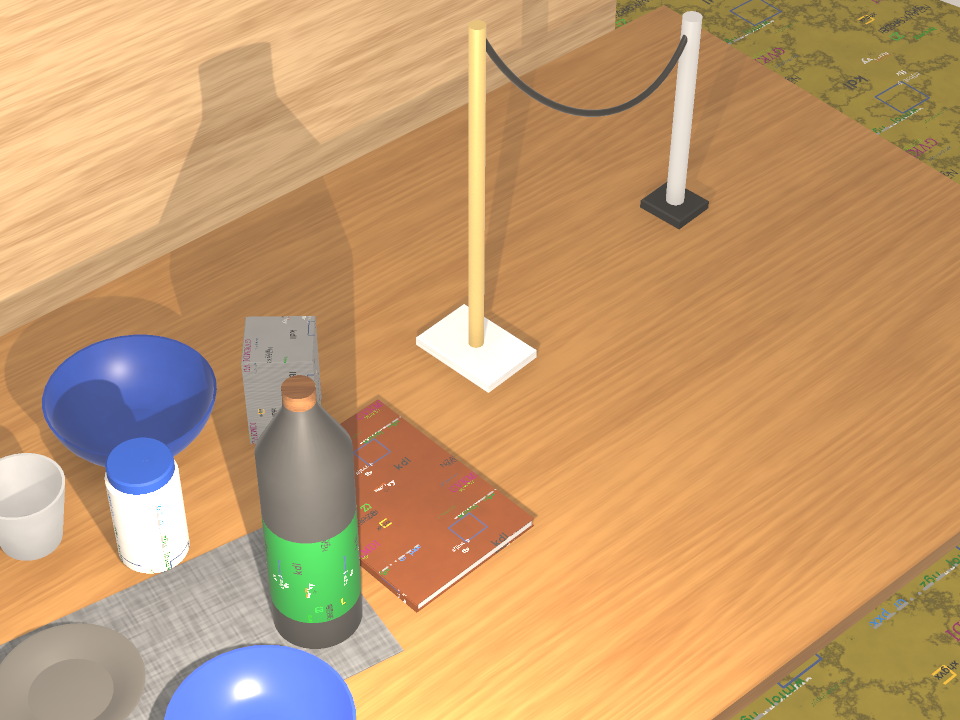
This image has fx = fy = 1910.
true distance the cup at (30, 495) to the box at (275, 362) ... 0.28m
estimated depth of the jar at (146, 505) ... 1.83m
depth reading for the spot at (462, 163) ... 2.39m
depth reading for the cup at (30, 495) ... 1.95m
